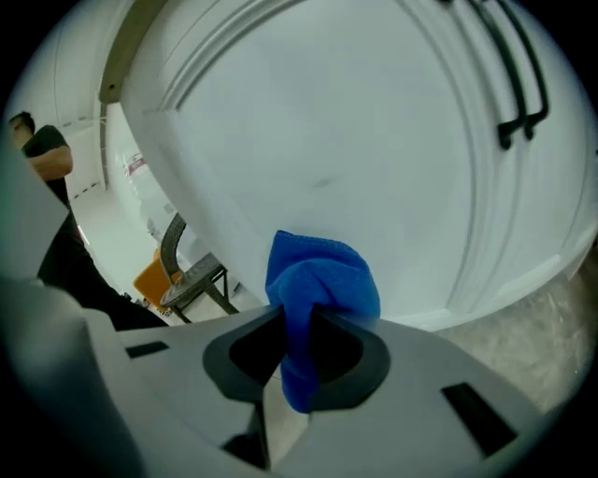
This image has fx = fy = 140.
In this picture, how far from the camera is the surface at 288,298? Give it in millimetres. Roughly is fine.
94

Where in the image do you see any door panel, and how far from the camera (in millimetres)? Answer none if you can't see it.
328,141, 73 millimetres

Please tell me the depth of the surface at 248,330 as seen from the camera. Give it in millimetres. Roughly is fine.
61

